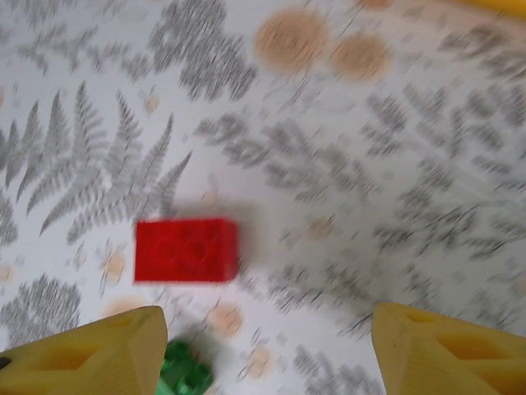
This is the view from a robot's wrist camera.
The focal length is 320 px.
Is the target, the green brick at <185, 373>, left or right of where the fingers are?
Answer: Left
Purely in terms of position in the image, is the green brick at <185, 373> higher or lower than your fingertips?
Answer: Lower
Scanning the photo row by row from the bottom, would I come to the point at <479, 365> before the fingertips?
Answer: Yes
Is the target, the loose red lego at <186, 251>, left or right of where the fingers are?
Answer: Left
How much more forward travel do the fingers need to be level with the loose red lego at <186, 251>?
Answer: About 62 mm
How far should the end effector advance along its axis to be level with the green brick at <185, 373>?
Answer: About 32 mm
